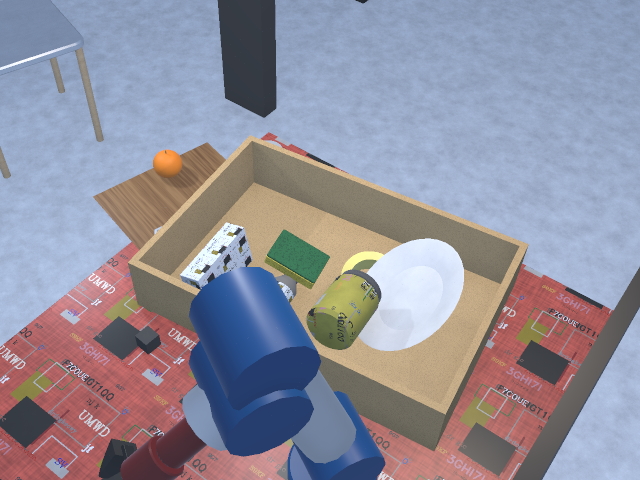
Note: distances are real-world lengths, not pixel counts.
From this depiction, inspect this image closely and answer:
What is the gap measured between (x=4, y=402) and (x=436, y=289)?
2.455ft

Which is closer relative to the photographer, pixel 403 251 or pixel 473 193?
pixel 403 251

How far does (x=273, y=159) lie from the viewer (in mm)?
1562

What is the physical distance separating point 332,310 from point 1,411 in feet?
1.89

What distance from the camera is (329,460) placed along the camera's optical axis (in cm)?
106.6

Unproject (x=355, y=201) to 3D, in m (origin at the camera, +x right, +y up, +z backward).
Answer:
(0.071, 0.077, -1.523)

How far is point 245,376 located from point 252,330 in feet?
0.15

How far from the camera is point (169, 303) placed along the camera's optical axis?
1.35m

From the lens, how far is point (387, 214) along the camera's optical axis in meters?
1.50

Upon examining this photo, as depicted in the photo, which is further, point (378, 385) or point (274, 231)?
point (274, 231)

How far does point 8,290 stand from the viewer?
2.52 metres

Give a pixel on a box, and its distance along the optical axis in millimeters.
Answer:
(219,256), 1379 millimeters

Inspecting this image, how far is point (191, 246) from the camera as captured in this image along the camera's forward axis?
1495 mm

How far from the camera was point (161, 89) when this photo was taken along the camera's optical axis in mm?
3269

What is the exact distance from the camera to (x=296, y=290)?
56.98 inches

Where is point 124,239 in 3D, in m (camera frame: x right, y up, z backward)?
(-0.690, 0.002, -2.683)

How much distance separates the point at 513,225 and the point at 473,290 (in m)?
1.40

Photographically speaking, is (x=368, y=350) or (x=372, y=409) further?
(x=368, y=350)

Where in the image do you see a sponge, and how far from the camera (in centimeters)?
(296,259), 140.0 centimeters
